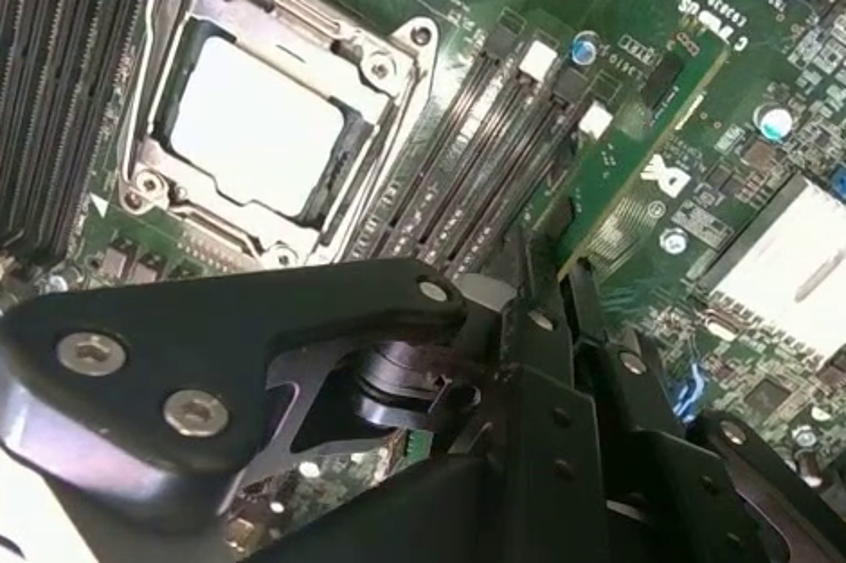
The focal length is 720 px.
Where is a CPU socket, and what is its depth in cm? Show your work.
Location: (272, 114)
Endpoints: (146, 35), (394, 159)
Apparent size = sqrt((394 - 146)^2 + (159 - 35)^2) = 277 px
Actual size ≈ 7.6 cm
Distance = focal length * actual size / apparent size = 720 * 7.6 / 277 = 19.8 cm
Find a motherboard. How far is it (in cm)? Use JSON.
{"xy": [801, 153], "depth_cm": 19.8}
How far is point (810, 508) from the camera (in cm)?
11.0
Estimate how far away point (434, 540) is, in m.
0.08
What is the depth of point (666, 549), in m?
0.09
